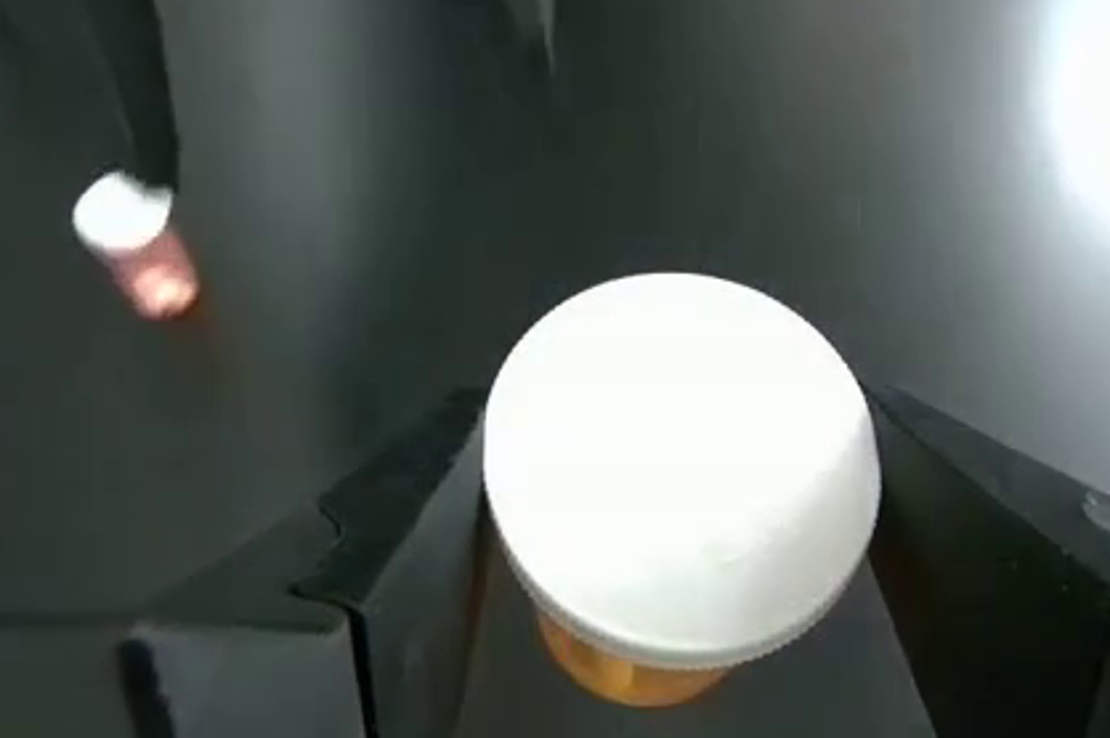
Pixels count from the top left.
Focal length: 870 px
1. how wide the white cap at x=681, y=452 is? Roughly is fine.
42 mm
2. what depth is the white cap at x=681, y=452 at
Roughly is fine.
92 mm
